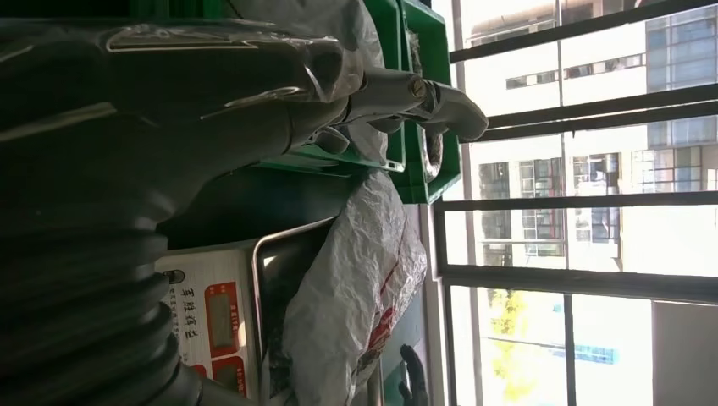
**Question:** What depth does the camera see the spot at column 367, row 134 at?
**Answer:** approx. 458 millimeters

